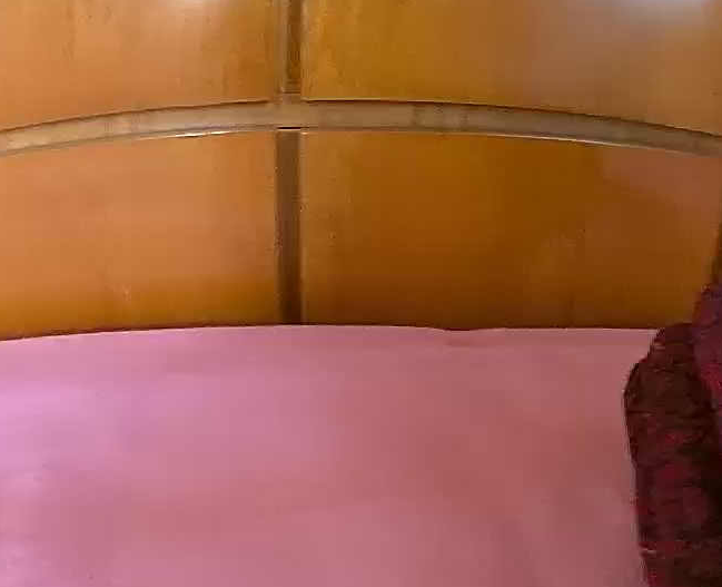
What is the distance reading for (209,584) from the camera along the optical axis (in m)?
0.26

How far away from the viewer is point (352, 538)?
289mm

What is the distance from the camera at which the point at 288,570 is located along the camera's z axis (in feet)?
0.89

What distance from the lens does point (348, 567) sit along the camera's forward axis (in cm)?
27.3

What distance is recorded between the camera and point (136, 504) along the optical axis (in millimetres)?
307

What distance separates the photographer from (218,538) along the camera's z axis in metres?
0.29
